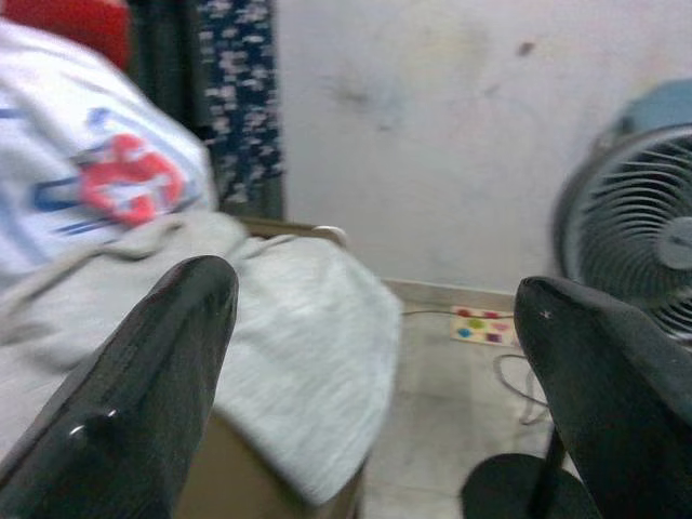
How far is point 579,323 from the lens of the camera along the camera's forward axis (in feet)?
0.255

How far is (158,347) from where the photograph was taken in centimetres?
6.5

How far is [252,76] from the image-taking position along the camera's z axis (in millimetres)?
1105

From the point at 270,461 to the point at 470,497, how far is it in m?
0.817

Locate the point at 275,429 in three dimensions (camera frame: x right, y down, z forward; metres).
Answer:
(-0.044, 0.098, 0.254)

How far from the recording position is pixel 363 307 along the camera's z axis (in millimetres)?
359

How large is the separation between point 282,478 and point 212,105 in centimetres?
81.2

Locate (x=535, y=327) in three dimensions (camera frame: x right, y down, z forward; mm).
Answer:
(39, 15, 94)

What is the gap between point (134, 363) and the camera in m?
0.062

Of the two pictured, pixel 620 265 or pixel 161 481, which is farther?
pixel 620 265

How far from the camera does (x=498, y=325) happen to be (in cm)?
147.2

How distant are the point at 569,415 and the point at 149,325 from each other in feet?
0.245

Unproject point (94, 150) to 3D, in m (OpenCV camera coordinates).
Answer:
(-0.174, -0.073, 0.298)

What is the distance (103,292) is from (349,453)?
0.181 m

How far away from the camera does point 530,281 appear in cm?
9.8

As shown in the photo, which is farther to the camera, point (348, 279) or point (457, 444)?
point (457, 444)

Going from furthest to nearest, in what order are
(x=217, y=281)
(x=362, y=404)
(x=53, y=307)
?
(x=362, y=404)
(x=53, y=307)
(x=217, y=281)

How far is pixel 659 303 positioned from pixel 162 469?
0.619m

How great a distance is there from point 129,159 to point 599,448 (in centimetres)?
33.7

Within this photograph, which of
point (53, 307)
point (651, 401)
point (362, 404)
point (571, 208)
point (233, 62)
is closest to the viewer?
point (651, 401)

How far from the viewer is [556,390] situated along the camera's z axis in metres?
0.086

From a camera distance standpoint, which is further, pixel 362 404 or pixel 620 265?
pixel 620 265

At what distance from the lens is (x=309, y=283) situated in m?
0.321
